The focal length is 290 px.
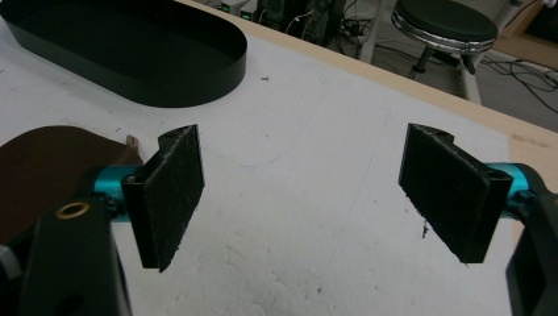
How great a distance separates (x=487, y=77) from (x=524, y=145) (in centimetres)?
172.6

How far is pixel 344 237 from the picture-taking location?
209mm

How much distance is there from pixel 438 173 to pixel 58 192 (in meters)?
0.207

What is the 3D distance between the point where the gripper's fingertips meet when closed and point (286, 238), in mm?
103

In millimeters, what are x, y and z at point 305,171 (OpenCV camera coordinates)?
(24, 11, 246)

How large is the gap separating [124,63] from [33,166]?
0.558 ft

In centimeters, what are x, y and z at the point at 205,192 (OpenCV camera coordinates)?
(-5.5, 2.6, 22.0)

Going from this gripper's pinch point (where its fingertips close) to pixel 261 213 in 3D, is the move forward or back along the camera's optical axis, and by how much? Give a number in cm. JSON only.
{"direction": "forward", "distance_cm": 10.2}

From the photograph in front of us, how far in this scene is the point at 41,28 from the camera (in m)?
0.339

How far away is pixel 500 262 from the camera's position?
0.207m

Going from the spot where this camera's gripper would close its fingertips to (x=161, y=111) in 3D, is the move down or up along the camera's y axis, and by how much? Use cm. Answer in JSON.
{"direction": "up", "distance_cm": 5.4}

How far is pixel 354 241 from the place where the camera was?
0.680 feet

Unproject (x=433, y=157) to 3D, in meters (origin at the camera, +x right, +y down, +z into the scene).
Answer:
(0.052, -0.001, 0.095)

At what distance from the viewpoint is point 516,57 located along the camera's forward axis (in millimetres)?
1865

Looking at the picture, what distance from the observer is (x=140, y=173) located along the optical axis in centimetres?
7.9

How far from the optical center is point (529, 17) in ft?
5.789

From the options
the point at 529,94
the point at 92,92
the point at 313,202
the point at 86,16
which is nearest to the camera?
the point at 313,202

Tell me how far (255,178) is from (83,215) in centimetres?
17.1

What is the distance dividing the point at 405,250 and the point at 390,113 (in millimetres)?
160

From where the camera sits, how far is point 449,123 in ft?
1.025

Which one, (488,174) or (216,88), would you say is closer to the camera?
(488,174)

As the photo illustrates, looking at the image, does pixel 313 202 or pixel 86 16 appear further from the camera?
pixel 86 16

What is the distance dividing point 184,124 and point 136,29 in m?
0.192

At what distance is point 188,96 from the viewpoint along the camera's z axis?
0.897 ft

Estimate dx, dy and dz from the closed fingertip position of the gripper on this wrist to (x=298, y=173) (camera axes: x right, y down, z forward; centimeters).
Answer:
(0.8, 0.4, 13.1)

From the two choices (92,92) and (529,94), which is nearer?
(92,92)

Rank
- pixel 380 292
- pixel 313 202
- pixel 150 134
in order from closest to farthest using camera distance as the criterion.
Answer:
1. pixel 380 292
2. pixel 313 202
3. pixel 150 134
